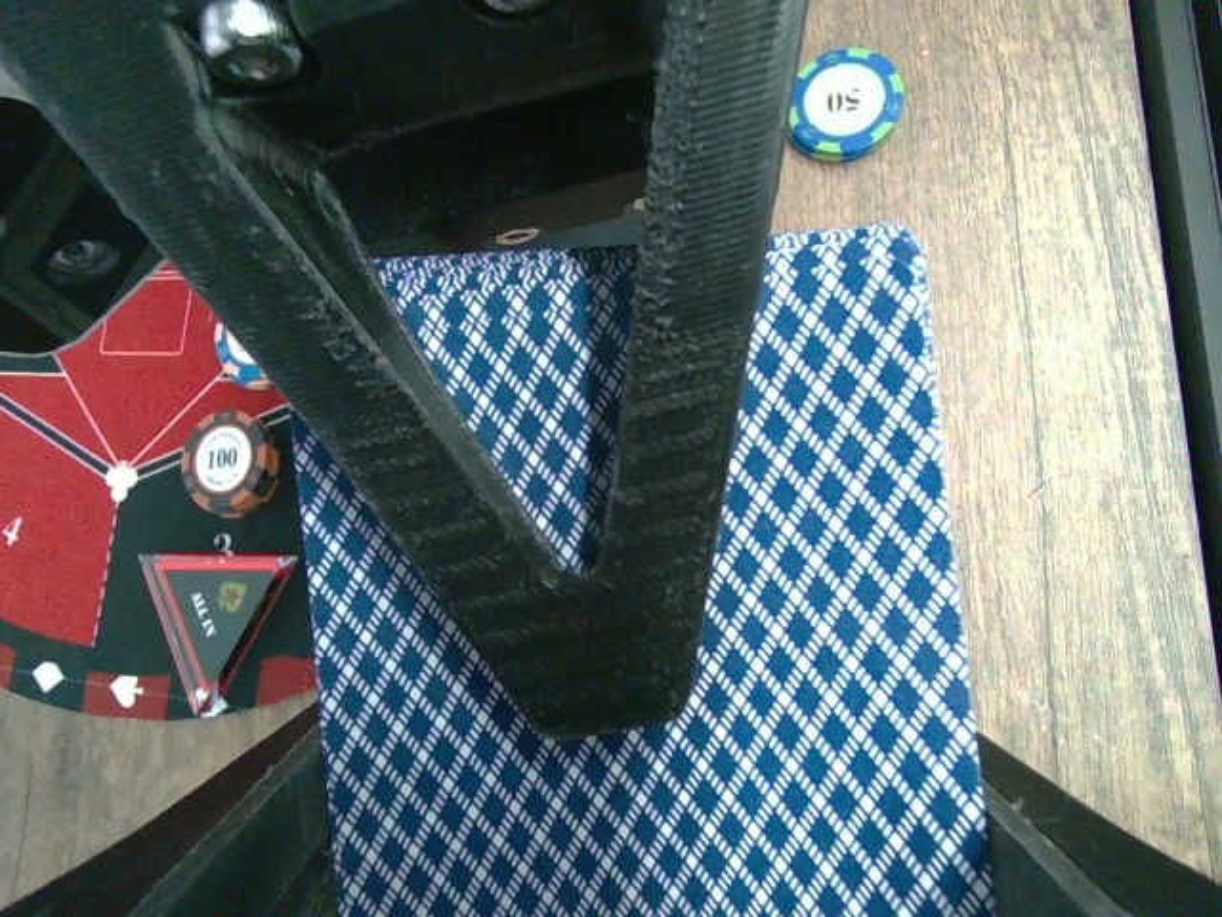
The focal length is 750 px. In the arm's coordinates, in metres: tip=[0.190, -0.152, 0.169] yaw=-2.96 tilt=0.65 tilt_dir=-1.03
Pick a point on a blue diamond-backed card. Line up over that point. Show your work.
Blue diamond-backed card: at (812, 784)
Where the gripper would land: (623, 737)
Offset right in the picture ≈ 0.024 m
Offset up in the picture ≈ 0.001 m
Picture right, in the arm's axes = (cos(yaw), sin(yaw)) = (cos(-2.96), sin(-2.96)) = (-0.984, -0.181)
Picture up, in the arm's axes = (-sin(yaw), cos(yaw)) = (0.181, -0.984)
Move = offset right * picture right + offset up * picture up = 0.024 * (-0.984, -0.181) + 0.001 * (0.181, -0.984) = (-0.023, -0.005) m
Goal = tip + move = (0.190, -0.152) + (-0.023, -0.005) = (0.167, -0.157) m
Length of the move = sqrt((-0.023)^2 + (-0.005)^2) = 0.024 m
Lined up to begin with (within 0.02 m)? 0.024 >= 0.02, so no
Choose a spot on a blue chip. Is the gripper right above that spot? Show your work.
Blue chip: at (846, 109)
Where the gripper would land: (623, 737)
Offset right in the picture ≈ 0.043 m
Offset up in the picture ≈ 0.182 m
Picture right, in the arm's axes = (cos(yaw), sin(yaw)) = (cos(-2.96), sin(-2.96)) = (-0.984, -0.181)
Picture up, in the arm's axes = (-sin(yaw), cos(yaw)) = (0.181, -0.984)
Move = offset right * picture right + offset up * picture up = 0.043 * (-0.984, -0.181) + 0.182 * (0.181, -0.984) = (-0.009, -0.187) m
Goal = tip + move = (0.190, -0.152) + (-0.009, -0.187) = (0.181, -0.339) m
Length of the move = sqrt((-0.009)^2 + (-0.187)^2) = 0.187 m
Lined up (within 0.02 m)? 0.187 >= 0.02, so no
